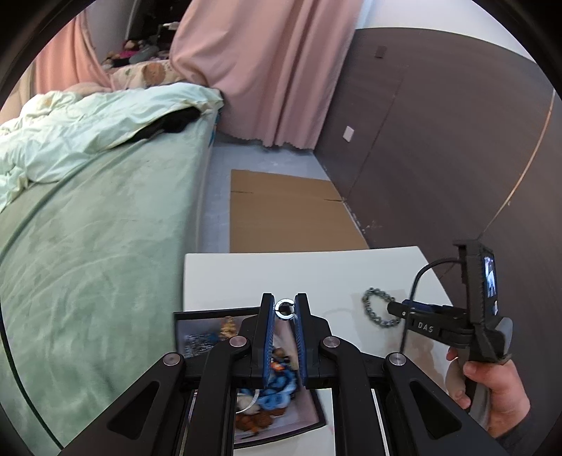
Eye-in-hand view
1. I want the depth gap: how far behind the surface at (x=299, y=395) is the surface at (x=109, y=257)?
a) 122 millimetres b) 61 millimetres
b
2. What's the distance from my viewpoint to the surface at (x=153, y=199)?
a) 508 millimetres b) 317 millimetres
b
3. For this image, determine the depth of the surface at (x=215, y=234).
a) 1296 millimetres b) 880 millimetres
b
4. Which lies at the greater depth: the surface at (x=332, y=199) or the surface at (x=242, y=258)?
a) the surface at (x=332, y=199) b) the surface at (x=242, y=258)
a
